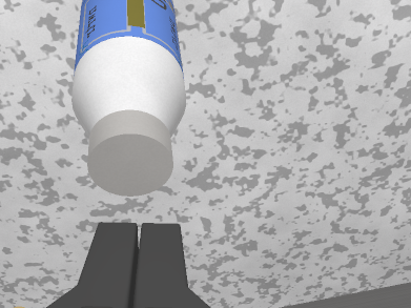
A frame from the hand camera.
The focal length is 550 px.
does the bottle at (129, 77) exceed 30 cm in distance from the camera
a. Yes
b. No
b.
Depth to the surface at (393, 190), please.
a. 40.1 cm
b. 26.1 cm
a.
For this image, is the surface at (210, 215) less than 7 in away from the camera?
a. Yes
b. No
b.
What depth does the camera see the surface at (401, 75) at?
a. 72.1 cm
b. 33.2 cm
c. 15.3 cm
b.
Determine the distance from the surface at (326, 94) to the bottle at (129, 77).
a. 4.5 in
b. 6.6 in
b.
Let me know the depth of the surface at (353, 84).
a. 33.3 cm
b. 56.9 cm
a.
